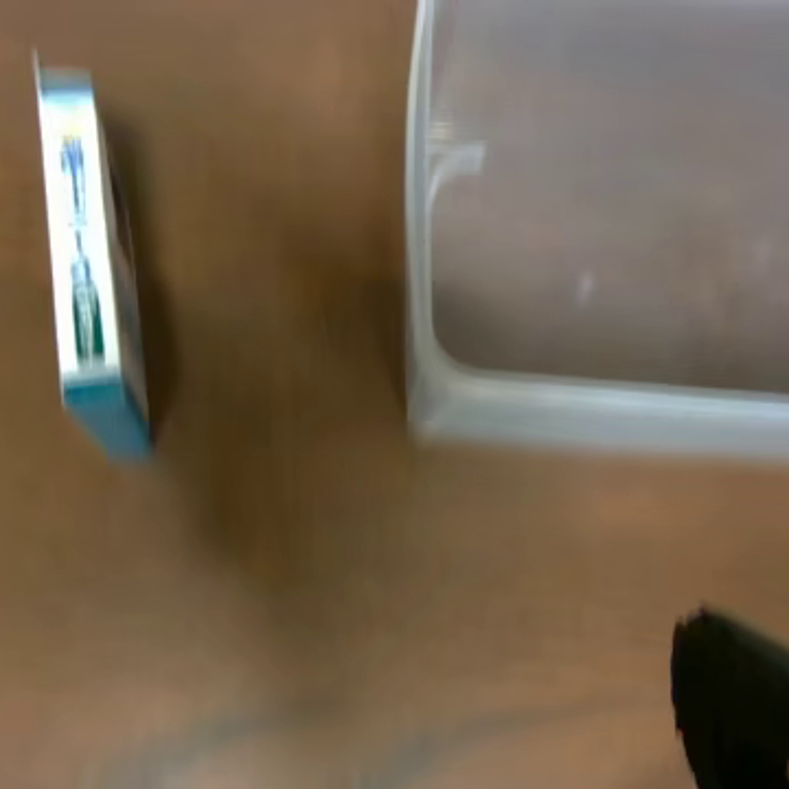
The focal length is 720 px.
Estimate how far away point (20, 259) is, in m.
0.337
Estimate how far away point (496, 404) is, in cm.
23.6
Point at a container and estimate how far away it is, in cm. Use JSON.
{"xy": [715, 172], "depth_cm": 37.0}
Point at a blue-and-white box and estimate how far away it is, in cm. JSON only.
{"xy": [90, 266], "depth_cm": 25.1}
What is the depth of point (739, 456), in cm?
32.1
